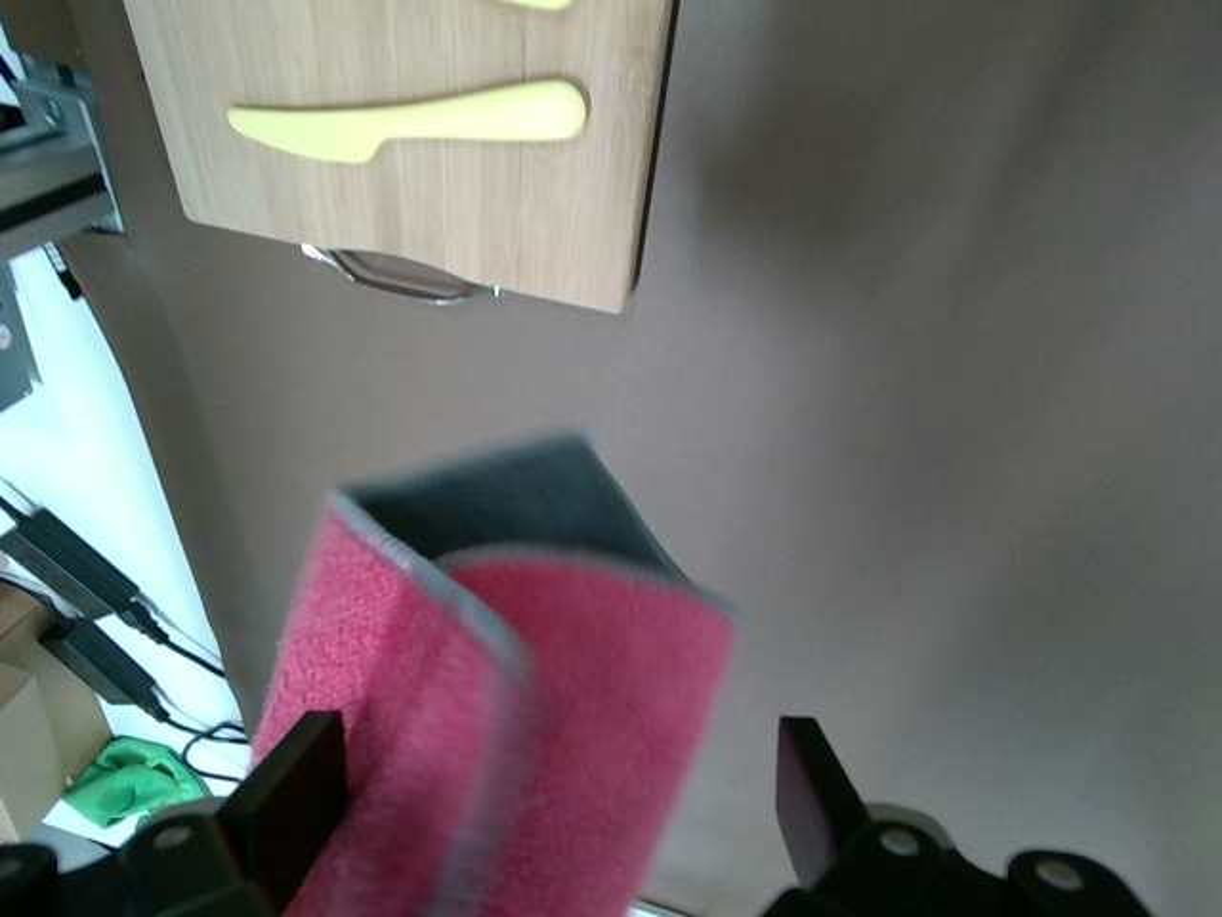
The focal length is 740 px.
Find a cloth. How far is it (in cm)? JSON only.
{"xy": [520, 660], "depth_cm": 14.1}
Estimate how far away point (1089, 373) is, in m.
0.33
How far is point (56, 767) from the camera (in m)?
0.81
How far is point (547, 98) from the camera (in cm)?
29.5
